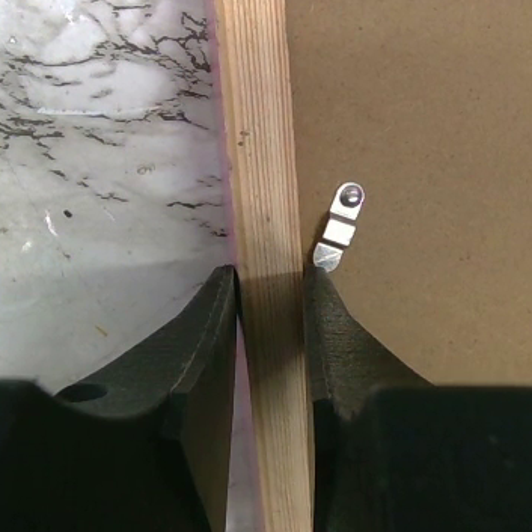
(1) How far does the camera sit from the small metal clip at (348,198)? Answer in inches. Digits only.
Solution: 6.0
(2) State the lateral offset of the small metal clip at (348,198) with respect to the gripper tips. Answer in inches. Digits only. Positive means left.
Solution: -0.8
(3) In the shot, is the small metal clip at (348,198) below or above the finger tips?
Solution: above
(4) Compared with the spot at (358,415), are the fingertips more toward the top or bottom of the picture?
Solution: top
